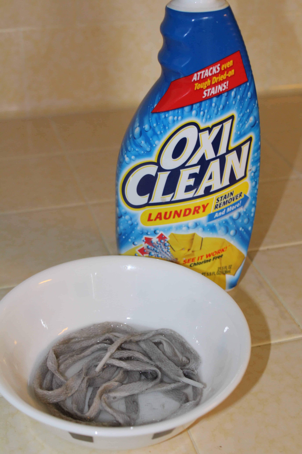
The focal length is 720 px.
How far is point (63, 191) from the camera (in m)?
0.69
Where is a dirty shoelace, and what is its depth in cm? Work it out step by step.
Location: (117, 373)
Opposite edges: (33, 382), (199, 364)
Size in pixels = sqrt((199 - 33)**2 + (382 - 364)**2) = 167 px
True size ~ 10.5 cm
Distance from the camera = focal length * true size / size in pixels = 720 * 10.5 / 167 = 45.3 cm
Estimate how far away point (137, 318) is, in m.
0.49
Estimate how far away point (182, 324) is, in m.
0.48
